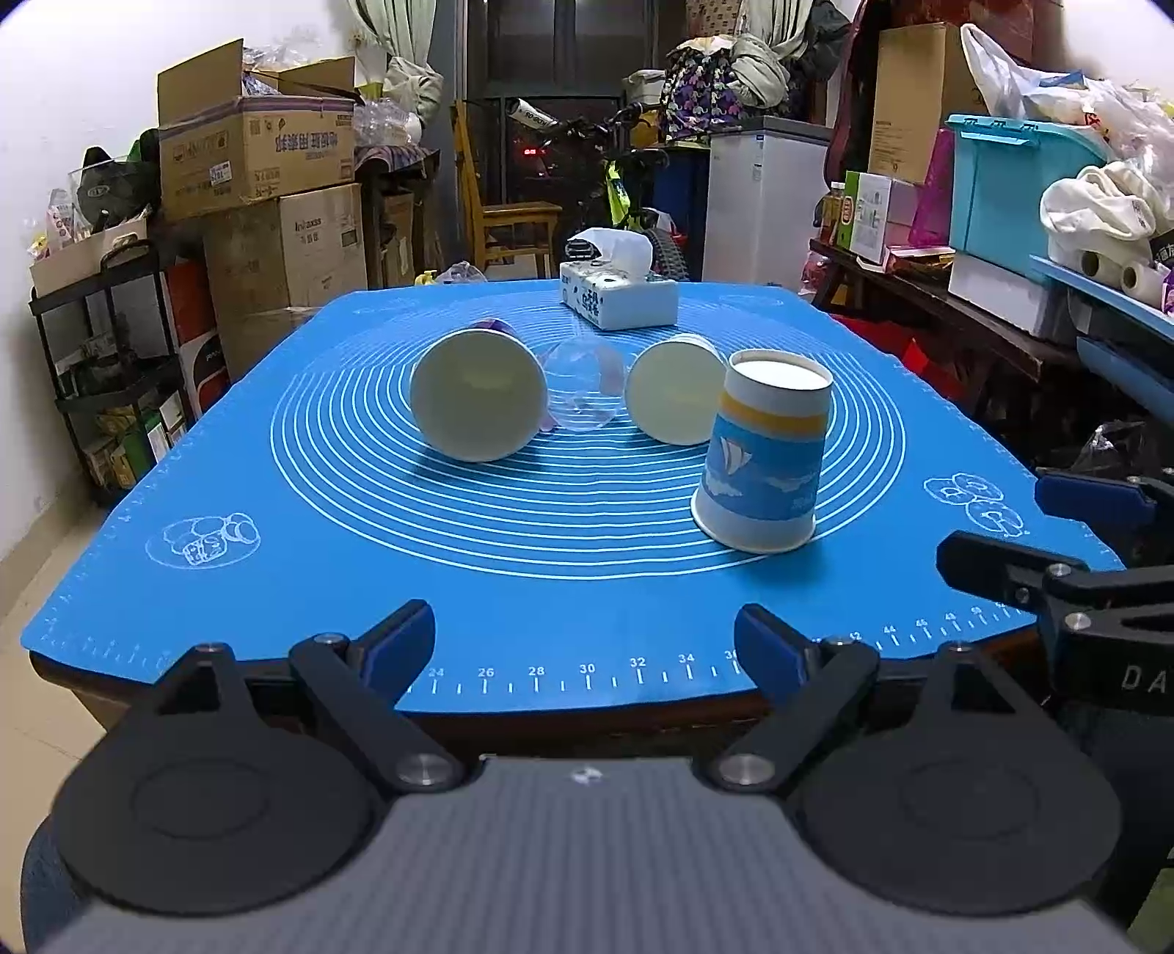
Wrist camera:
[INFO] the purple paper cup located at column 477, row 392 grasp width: 8.1 cm
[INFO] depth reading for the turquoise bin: 59.4 cm
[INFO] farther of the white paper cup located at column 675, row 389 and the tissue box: the tissue box
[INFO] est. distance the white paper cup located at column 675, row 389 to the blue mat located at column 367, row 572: 21.1 cm
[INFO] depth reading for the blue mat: 24.6 cm
